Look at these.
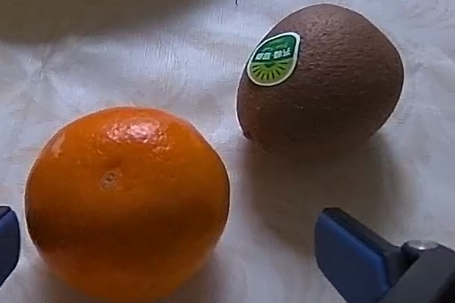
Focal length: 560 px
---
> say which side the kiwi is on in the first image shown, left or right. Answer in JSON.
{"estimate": "right"}
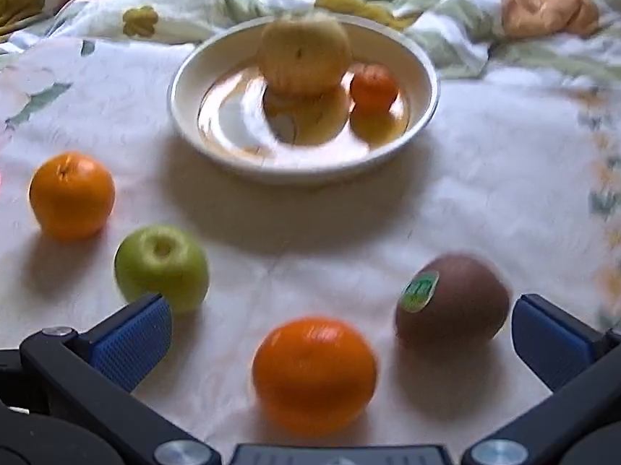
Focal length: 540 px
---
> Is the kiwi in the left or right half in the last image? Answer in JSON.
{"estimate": "right"}
